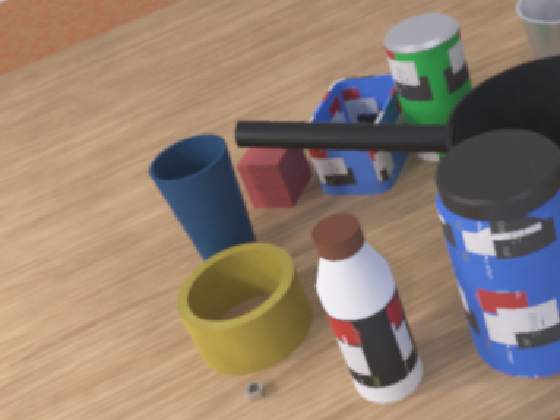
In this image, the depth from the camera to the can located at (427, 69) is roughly 690 millimeters.
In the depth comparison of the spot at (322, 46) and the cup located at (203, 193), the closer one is the cup located at (203, 193).
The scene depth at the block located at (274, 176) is 755 millimeters.
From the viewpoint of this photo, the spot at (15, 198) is 967 millimeters away.
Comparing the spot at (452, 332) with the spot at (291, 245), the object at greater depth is the spot at (291, 245).
